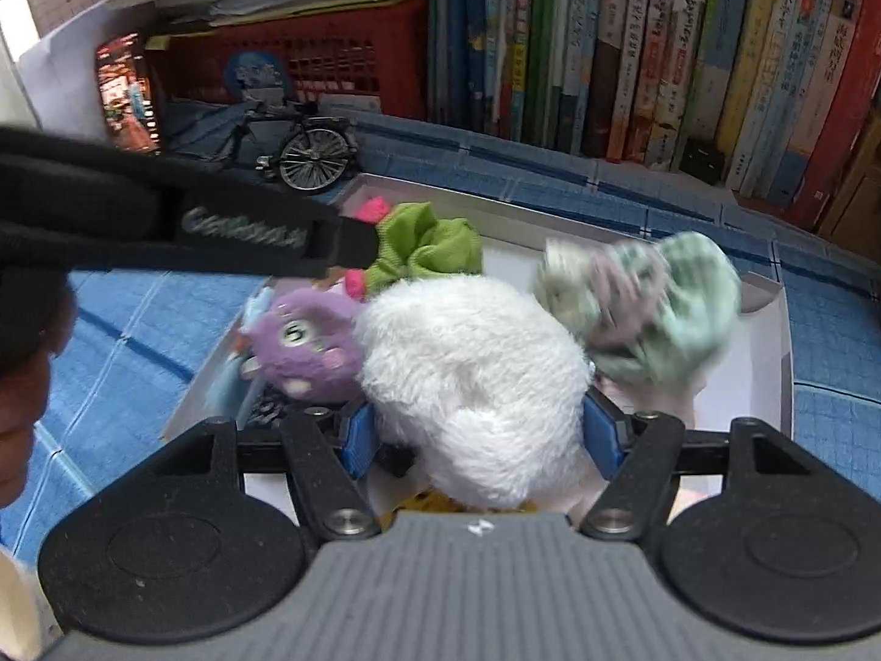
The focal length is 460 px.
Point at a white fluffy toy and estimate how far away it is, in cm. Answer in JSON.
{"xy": [476, 381], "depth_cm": 11.9}
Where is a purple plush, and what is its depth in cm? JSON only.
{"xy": [305, 345], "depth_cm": 18.6}
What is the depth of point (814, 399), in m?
0.224
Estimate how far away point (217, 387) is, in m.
0.194
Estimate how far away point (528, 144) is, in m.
0.395
